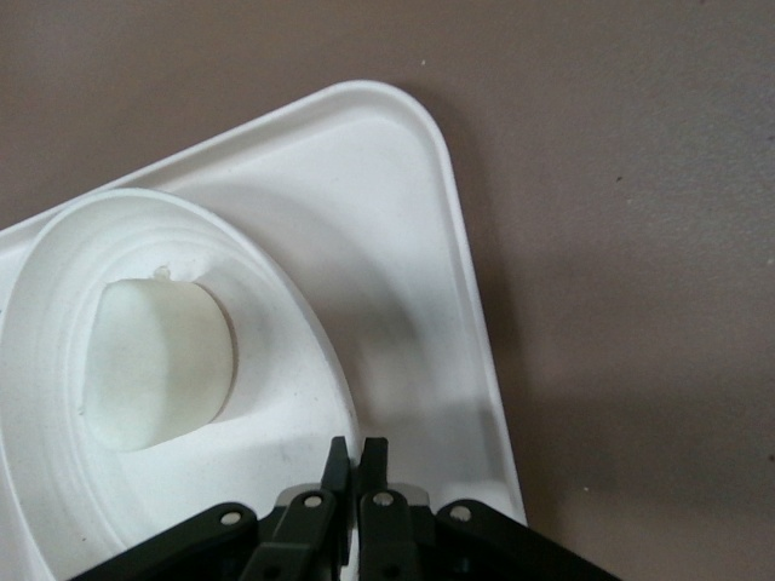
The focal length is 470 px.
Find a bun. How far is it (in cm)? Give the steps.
Pixel: (159, 364)
Endpoints: (151, 447), (170, 281)
Size in pixels = √((170 - 151)² + (447 - 281)²) = 167 px
True size ≈ 6.2 cm
Depth = focal length · true size / size in pixels = 470 · 6.2 / 167 = 17.4 cm
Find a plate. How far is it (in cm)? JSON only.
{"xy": [292, 401], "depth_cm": 18.5}
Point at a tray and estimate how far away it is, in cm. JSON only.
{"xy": [424, 304], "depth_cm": 16.0}
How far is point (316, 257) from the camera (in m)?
0.17
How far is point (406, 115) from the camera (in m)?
0.16
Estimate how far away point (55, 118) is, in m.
0.23
